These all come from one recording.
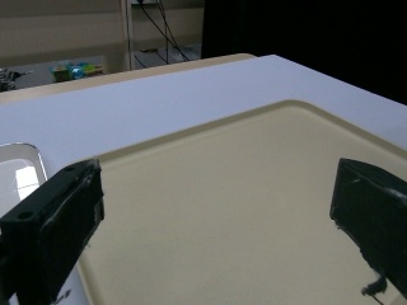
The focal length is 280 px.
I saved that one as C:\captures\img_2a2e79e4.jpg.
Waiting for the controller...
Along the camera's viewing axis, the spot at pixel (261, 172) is 31.5 cm out.
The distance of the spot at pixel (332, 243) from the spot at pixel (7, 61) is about 173.0 cm.
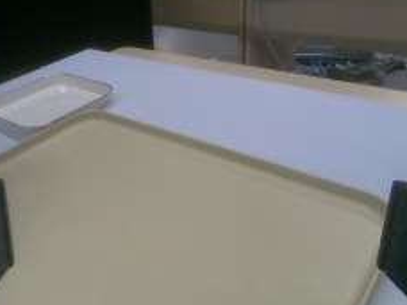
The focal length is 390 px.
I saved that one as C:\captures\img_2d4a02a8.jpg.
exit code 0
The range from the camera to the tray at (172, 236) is 32.0 cm.
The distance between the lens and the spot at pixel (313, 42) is 176.6 cm.
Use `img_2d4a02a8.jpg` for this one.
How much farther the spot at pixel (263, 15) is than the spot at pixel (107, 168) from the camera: 138.3 cm.
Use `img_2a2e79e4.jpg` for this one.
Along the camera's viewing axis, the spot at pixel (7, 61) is 141.3 cm out.
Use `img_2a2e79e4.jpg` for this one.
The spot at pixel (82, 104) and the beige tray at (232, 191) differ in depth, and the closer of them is the beige tray at (232, 191).
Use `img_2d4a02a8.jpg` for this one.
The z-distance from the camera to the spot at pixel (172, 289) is 27.6 cm.
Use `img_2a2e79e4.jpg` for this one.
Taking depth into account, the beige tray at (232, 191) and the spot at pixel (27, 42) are 160.1 cm apart.
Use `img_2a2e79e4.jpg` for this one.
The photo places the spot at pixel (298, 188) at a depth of 29.9 cm.
